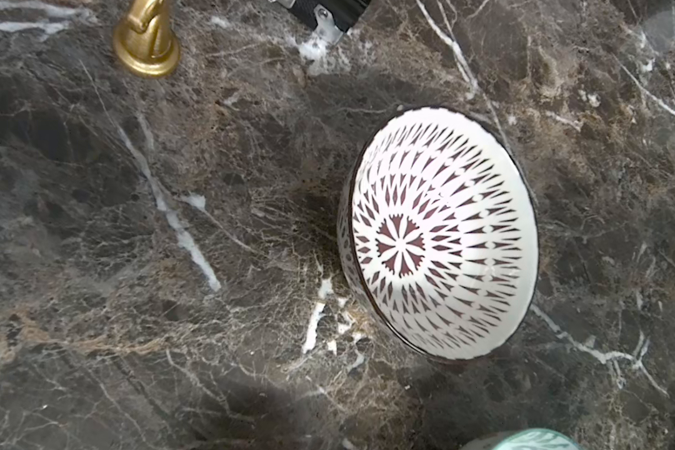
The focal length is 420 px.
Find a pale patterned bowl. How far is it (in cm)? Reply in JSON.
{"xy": [437, 217], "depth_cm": 22.6}
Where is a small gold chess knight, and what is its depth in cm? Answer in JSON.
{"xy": [145, 42], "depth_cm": 18.0}
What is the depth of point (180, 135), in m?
0.206
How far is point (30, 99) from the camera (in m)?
0.181
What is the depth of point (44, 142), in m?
0.181
